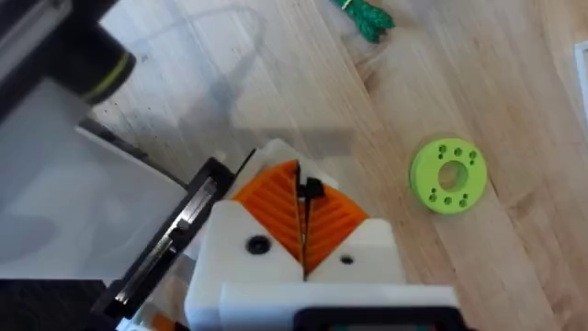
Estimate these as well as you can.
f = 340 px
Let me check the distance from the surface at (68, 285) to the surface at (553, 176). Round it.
58 in.

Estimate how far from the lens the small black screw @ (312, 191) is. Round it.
7 in.

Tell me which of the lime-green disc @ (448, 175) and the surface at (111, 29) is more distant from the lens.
The lime-green disc @ (448, 175).

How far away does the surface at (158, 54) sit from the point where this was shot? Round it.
14 in.

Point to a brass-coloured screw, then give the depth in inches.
Not in the image.

